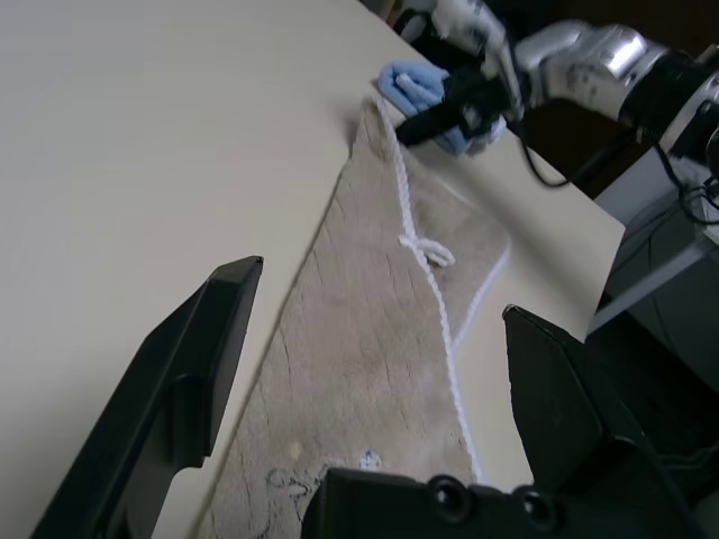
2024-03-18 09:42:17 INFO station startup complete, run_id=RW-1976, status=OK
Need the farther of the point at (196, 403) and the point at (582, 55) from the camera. the point at (582, 55)
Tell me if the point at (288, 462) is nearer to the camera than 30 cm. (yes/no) yes
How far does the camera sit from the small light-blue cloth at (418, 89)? approx. 52.3 cm
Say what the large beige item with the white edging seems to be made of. It seems to be made of soft fabric, like a towel.
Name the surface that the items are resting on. A cream-colored tabletop
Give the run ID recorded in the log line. RW-1976
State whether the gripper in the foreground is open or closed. The gripper is open, with its two black jaws spread apart.
